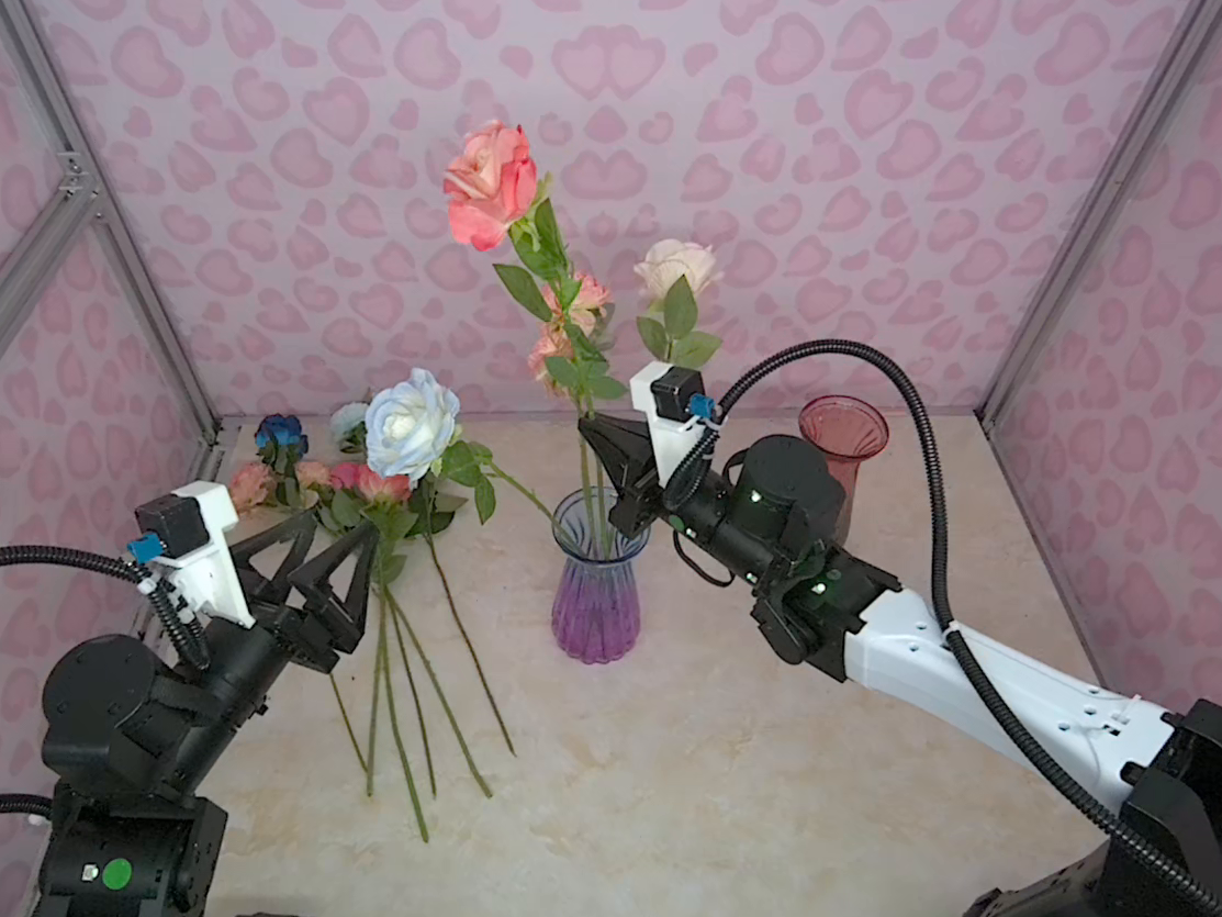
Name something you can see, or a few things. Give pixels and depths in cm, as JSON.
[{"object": "left aluminium frame bar", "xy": [17, 279], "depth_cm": 81.5}]
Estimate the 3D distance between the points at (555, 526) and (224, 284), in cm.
59.6
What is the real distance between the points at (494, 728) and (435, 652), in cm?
12.2
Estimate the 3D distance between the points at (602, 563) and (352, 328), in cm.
55.5
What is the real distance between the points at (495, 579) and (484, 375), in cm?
32.6
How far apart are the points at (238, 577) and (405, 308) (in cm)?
68.5
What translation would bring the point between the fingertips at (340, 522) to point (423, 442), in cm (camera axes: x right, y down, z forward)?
5.8, -5.9, 1.5
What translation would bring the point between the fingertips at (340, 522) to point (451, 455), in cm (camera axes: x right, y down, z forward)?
7.5, -5.1, 4.5
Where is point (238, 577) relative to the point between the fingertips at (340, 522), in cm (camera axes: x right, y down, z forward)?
-3.9, 3.0, -9.2
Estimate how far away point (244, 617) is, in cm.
51.6
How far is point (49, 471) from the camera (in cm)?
92.4
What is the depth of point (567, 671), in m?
0.96
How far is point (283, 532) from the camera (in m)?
0.60
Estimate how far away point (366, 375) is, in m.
1.19
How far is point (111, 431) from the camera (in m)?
1.04
